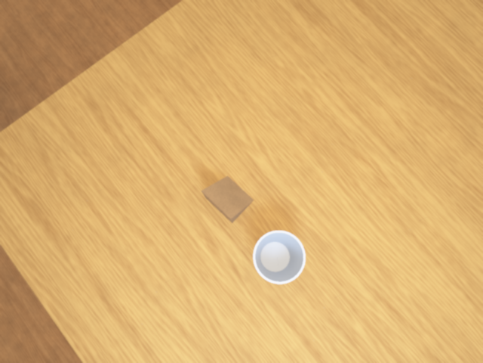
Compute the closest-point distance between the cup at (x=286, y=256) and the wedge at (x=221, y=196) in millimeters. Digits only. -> 57
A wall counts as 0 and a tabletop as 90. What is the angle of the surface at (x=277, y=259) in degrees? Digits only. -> 90
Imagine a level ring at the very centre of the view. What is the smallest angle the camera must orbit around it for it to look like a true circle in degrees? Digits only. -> 11
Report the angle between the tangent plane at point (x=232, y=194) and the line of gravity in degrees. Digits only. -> 36
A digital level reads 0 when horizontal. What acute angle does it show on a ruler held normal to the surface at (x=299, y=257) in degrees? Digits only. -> 10
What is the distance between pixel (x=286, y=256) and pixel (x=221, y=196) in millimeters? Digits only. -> 163
